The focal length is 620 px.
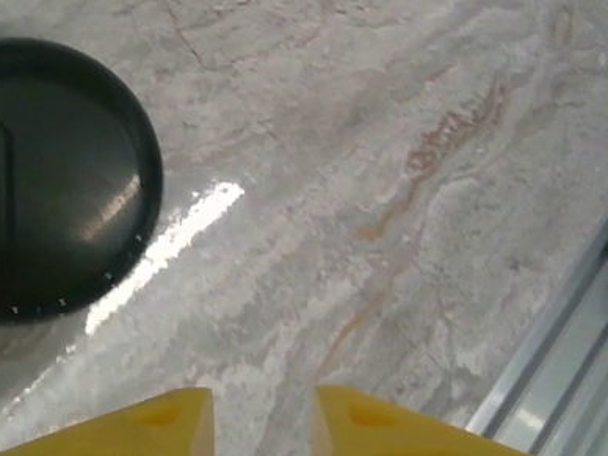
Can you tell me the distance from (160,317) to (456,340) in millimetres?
107

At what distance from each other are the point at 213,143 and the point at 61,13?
4.3cm

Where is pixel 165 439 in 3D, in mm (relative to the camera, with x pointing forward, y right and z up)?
(71, -16, -24)

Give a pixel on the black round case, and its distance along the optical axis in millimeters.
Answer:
(13, 180), 95 millimeters

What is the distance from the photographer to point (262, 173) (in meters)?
0.148

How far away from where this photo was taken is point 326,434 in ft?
0.251

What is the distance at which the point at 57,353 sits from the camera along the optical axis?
12.1 centimetres

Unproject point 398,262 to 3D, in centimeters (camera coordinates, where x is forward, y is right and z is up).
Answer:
(18.2, 2.7, -1.0)

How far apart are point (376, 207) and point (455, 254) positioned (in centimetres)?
3.9

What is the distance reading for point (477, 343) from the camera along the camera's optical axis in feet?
0.692

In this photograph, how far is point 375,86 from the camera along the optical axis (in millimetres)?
168

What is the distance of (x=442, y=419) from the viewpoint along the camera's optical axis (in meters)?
0.204

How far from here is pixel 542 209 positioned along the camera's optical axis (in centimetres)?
22.7

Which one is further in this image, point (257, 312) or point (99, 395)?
point (257, 312)

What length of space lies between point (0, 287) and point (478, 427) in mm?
172

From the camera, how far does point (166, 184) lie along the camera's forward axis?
13.2 cm

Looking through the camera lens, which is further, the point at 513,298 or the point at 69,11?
the point at 513,298
